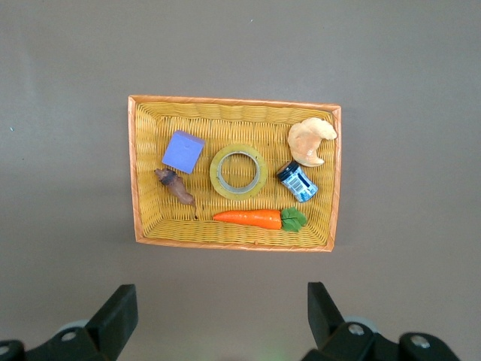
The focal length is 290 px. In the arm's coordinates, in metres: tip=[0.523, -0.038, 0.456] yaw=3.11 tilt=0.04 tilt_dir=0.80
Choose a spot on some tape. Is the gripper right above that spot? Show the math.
Tape: pixel (236, 193)
Going straight down, the gripper lands at: (241, 178)
Error right in the picture ≈ -0.009 m
Error up in the picture ≈ -0.025 m
Picture right, in the arm's axes = (cos(yaw), sin(yaw)) = (cos(3.11), sin(3.11)) = (-1.000, 0.032)
Picture up, in the arm's axes = (-sin(yaw), cos(yaw)) = (-0.032, -1.000)
Move = error right × picture right + error up × picture up = -0.009 × (-1.000, 0.032) + (-0.025) × (-0.032, -1.000) = (0.010, 0.025) m
Goal = tip + move = (0.523, -0.038) + (0.010, 0.025) = (0.533, -0.013) m
Length of the move = √(0.010² + 0.025²) = 0.027 m
Lined up (within 0.02 m)? 0.027 ≥ 0.02, so no
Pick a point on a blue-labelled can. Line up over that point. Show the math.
Blue-labelled can: pixel (291, 174)
Going straight down, the gripper lands at: (241, 178)
Error right in the picture ≈ 0.099 m
Error up in the picture ≈ 0.011 m
Picture right, in the arm's axes = (cos(yaw), sin(yaw)) = (cos(3.11), sin(3.11)) = (-1.000, 0.032)
Picture up, in the arm's axes = (-sin(yaw), cos(yaw)) = (-0.032, -1.000)
Move = error right × picture right + error up × picture up = 0.099 × (-1.000, 0.032) + 0.011 × (-0.032, -1.000) = (-0.099, -0.008) m
Goal = tip + move = (0.523, -0.038) + (-0.099, -0.008) = (0.424, -0.046) m
Length of the move = √((-0.099)² + (-0.008)²) = 0.099 m
Already lined up (within 0.02 m)? 0.099 ≥ 0.02, so no
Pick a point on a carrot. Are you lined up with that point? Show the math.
Carrot: pixel (289, 219)
Going straight down, the gripper lands at: (241, 178)
Error right in the picture ≈ 0.099 m
Error up in the picture ≈ -0.084 m
Picture right, in the arm's axes = (cos(yaw), sin(yaw)) = (cos(3.11), sin(3.11)) = (-1.000, 0.032)
Picture up, in the arm's axes = (-sin(yaw), cos(yaw)) = (-0.032, -1.000)
Move = error right × picture right + error up × picture up = 0.099 × (-1.000, 0.032) + (-0.084) × (-0.032, -1.000) = (-0.096, 0.087) m
Goal = tip + move = (0.523, -0.038) + (-0.096, 0.087) = (0.427, 0.049) m
Length of the move = √((-0.096)² + 0.087²) = 0.130 m
Lined up (within 0.02 m)? 0.130 ≥ 0.02, so no
